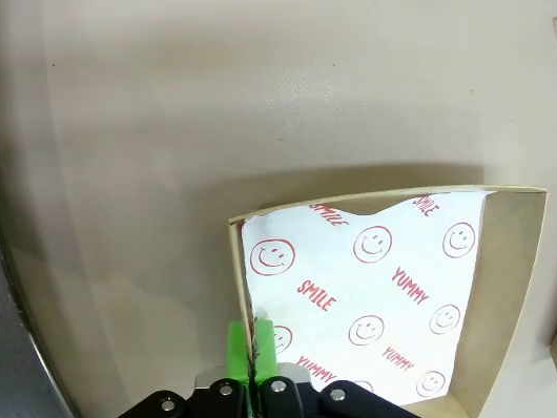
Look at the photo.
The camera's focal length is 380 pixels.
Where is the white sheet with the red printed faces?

The white sheet is lying inside the open tan box.

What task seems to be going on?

Gripping a box by its side, perhaps to move it

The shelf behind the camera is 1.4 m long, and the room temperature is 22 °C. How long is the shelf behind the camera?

1.4 m

Need depth of the point at (x=390, y=11) from the camera. Use cm.

13.5 cm

Say the depth of the empty paper box at pixel (x=371, y=292). Use cm.

16.8 cm

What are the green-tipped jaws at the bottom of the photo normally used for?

They are used for gripping and holding objects.

